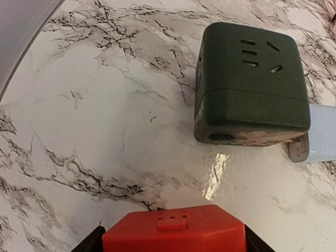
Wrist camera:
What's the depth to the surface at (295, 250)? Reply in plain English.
The surface at (295, 250) has a depth from the camera of 111 mm.

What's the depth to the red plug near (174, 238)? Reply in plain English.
The red plug near (174, 238) has a depth from the camera of 63 mm.

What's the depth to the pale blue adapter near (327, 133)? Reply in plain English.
The pale blue adapter near (327, 133) has a depth from the camera of 106 mm.

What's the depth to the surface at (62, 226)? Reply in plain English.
The surface at (62, 226) has a depth from the camera of 121 mm.

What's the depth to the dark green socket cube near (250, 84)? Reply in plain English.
The dark green socket cube near (250, 84) has a depth from the camera of 82 mm.

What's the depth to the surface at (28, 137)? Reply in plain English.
The surface at (28, 137) has a depth from the camera of 138 mm.

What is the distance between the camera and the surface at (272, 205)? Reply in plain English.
Measured from the camera, the surface at (272, 205) is 121 mm away.

